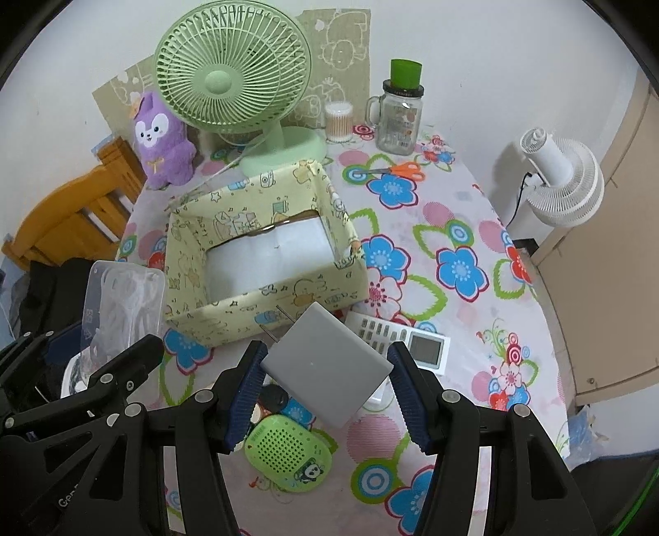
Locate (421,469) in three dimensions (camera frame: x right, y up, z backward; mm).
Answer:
(103, -204, -207)

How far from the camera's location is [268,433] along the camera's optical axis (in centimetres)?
23.2

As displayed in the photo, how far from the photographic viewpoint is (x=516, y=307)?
0.924 feet

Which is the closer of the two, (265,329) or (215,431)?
(215,431)

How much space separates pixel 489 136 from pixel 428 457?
2.541 ft

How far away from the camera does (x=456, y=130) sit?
52.2cm

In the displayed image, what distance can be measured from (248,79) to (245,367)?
0.304 meters

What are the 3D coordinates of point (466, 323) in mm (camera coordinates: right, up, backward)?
(174, -51, -280)

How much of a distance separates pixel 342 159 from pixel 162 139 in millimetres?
358

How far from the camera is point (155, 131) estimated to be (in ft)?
1.118

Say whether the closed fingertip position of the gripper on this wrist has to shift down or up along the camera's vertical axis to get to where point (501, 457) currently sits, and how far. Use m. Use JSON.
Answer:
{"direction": "down", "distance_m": 0.019}

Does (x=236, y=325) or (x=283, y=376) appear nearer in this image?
(x=283, y=376)

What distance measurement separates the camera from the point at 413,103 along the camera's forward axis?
33.2 cm

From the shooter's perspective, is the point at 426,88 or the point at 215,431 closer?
the point at 215,431

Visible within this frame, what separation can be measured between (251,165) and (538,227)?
139.6 centimetres

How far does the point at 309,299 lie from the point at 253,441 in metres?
0.169

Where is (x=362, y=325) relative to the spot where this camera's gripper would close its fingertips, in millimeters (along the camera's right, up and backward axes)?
(37, -10, -141)

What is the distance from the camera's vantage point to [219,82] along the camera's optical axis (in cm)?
21.0

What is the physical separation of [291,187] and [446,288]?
235 millimetres

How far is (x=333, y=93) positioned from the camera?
0.430 metres

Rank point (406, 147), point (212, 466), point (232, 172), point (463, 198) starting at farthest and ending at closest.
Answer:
point (232, 172), point (406, 147), point (463, 198), point (212, 466)

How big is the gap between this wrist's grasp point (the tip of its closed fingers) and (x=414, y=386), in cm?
5.7

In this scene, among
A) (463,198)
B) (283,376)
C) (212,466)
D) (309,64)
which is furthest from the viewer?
(463,198)

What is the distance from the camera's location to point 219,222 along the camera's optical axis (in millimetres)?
301

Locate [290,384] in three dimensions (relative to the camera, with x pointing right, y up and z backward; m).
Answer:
(-0.016, -0.042, -0.099)

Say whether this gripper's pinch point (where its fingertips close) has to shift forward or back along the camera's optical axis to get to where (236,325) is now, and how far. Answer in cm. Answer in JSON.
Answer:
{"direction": "forward", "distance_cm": 11.3}

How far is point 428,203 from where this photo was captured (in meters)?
0.372
